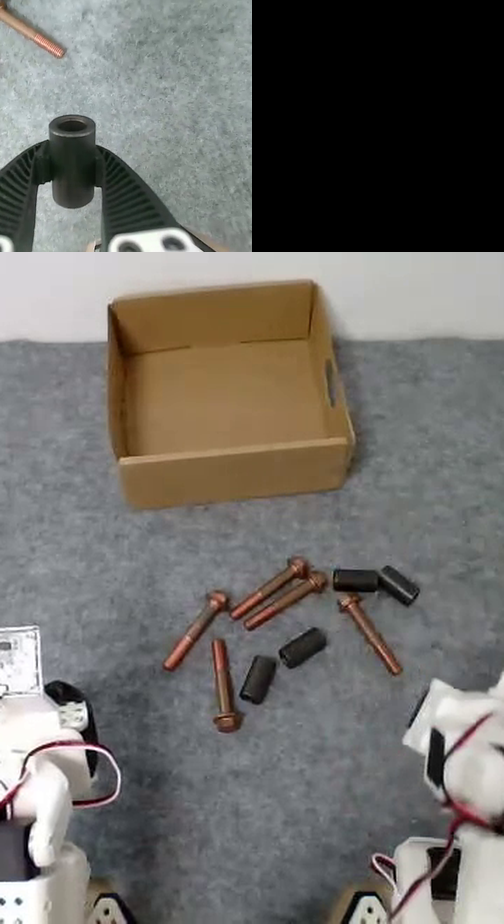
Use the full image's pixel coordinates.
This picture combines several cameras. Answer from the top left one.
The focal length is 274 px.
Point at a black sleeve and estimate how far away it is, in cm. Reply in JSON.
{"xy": [71, 139], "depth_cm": 11.2}
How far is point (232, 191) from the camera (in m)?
0.215
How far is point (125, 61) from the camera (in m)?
0.226
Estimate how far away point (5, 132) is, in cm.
24.5
